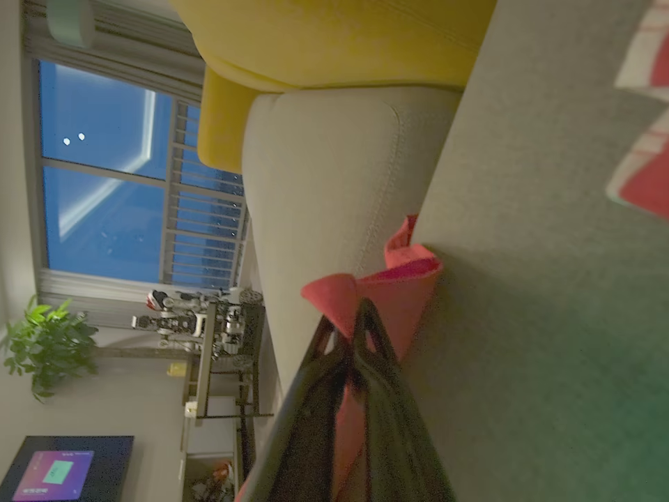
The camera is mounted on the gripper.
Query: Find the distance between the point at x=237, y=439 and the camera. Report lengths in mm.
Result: 2313 mm
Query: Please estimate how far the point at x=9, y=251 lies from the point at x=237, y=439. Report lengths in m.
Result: 2.372 m
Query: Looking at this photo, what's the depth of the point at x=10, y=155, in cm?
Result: 249.0 cm
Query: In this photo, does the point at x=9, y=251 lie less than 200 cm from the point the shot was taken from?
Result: nope
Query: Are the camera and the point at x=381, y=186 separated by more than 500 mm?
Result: nope
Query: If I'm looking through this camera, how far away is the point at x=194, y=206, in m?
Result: 3.201 m
